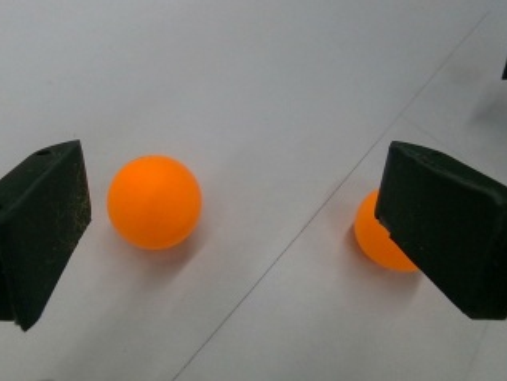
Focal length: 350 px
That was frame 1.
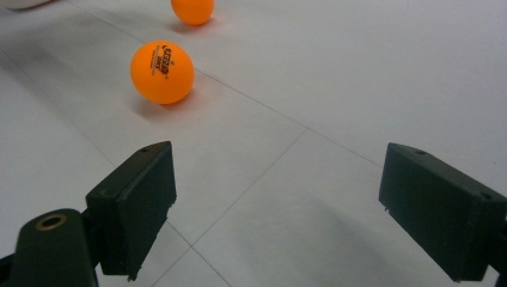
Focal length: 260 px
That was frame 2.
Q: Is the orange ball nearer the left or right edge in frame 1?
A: Left
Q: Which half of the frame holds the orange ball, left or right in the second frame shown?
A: Left
